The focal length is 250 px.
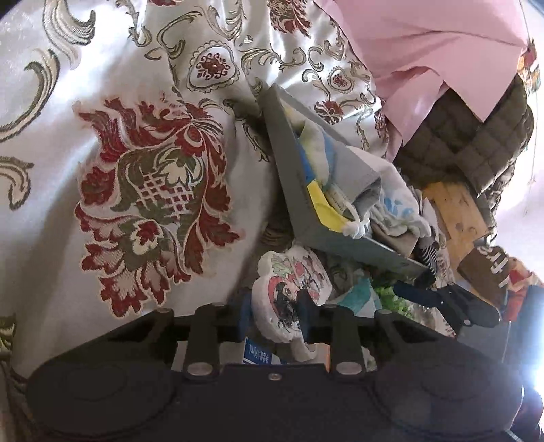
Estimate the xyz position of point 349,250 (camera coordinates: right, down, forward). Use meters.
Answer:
(0.068, 0.014, 0.224)

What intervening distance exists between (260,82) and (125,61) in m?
0.214

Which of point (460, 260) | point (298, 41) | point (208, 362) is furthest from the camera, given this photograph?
point (460, 260)

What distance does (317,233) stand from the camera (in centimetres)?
19.2

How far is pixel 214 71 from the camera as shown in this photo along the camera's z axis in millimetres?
240

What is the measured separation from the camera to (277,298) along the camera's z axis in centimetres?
13.9

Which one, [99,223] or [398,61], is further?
[398,61]

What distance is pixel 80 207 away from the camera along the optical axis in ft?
0.319

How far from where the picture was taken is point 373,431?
37 mm

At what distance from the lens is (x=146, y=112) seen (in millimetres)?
150

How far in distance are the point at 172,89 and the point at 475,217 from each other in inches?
31.99

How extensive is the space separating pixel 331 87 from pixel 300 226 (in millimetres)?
361

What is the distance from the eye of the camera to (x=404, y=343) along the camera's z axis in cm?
6.8

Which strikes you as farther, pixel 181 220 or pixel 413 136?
pixel 413 136

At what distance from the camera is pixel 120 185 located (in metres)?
0.127

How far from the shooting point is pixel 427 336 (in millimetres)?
74

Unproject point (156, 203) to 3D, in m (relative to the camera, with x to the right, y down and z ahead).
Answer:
(-0.069, -0.018, 0.137)

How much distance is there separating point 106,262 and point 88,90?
0.103 metres

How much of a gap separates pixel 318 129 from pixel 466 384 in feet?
0.755

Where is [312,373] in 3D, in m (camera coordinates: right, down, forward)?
(0.010, 0.036, 0.059)

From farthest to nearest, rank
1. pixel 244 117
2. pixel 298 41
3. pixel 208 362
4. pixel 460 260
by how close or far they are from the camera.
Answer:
1. pixel 460 260
2. pixel 298 41
3. pixel 244 117
4. pixel 208 362

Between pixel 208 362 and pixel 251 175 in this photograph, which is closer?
pixel 208 362

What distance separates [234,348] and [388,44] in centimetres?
99.2
